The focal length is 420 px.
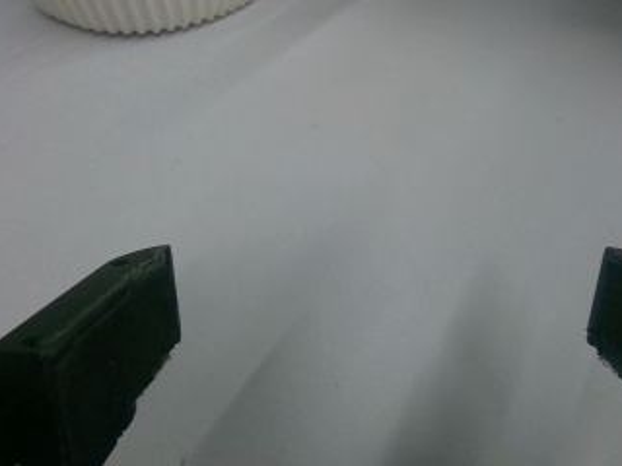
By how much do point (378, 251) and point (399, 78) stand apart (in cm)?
10.4

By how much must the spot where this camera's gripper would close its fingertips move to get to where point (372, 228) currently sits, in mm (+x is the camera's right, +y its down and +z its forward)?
(4, -9, 43)

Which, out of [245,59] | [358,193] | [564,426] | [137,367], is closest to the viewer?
[137,367]

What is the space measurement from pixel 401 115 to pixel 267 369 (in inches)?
5.03

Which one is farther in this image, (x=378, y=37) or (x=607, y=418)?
(x=378, y=37)

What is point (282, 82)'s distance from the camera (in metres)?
0.205

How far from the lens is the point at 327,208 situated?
0.161 metres

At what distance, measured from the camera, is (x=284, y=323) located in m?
0.134

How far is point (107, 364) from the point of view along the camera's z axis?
0.068 meters

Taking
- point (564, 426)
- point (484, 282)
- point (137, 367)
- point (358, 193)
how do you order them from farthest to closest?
point (358, 193) > point (484, 282) > point (564, 426) > point (137, 367)

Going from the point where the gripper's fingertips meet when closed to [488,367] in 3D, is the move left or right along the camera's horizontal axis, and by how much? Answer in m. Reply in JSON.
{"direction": "right", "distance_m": 0.035}

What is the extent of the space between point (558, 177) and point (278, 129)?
0.122m

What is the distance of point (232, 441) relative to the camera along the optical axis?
11.5 centimetres

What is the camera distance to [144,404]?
0.121 meters

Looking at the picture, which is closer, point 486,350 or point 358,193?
point 486,350

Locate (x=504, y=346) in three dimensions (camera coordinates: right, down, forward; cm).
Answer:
(6.1, 3.6, 12.9)

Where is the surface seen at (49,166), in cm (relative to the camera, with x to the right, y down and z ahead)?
(-10.2, -2.6, 17.3)

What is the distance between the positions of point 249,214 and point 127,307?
8.8cm

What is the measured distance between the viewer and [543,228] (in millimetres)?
155

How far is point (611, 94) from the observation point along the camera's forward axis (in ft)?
0.670

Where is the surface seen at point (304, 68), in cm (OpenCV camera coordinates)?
(-0.3, -8.2, 21.1)

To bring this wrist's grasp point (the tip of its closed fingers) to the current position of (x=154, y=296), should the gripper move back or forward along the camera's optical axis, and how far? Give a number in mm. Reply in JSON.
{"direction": "back", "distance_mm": 29}

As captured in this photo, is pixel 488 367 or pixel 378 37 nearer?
pixel 488 367

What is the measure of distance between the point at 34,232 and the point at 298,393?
0.109m

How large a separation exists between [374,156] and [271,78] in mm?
69

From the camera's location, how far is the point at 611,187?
16.7 cm

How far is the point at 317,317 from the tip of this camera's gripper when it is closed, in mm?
34
